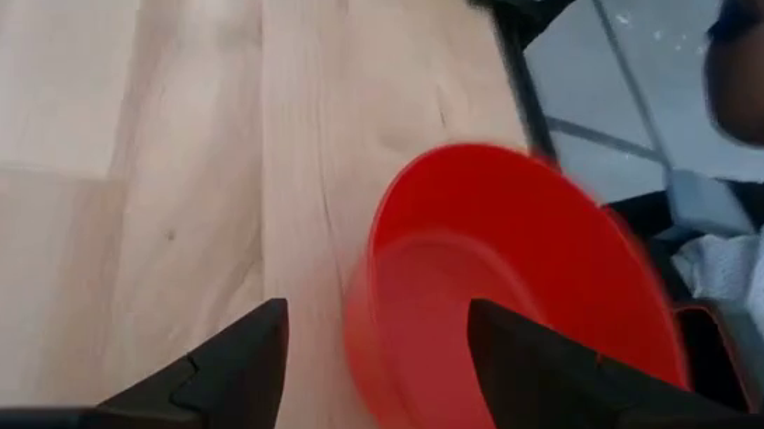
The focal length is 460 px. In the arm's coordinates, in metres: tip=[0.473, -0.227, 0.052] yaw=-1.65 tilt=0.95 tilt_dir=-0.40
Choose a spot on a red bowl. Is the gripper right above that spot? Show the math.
Red bowl: at (491, 232)
Going straight down, the gripper lands at: (311, 373)
Error right in the picture ≈ 0.071 m
Error up in the picture ≈ 0.061 m
Picture right, in the arm's axes = (cos(yaw), sin(yaw)) = (cos(-1.65), sin(-1.65)) = (-0.079, -0.997)
Picture up, in the arm's axes = (-sin(yaw), cos(yaw)) = (0.997, -0.079)
Move = error right · picture right + error up · picture up = 0.071 · (-0.079, -0.997) + 0.061 · (0.997, -0.079) = (0.055, -0.076) m
New position = tip + move = (0.473, -0.227) + (0.055, -0.076) = (0.528, -0.303) m
Distance to move = √(0.055² + (-0.076)²) = 0.094 m
Lined up (within 0.02 m)? 0.094 ≥ 0.02, so no
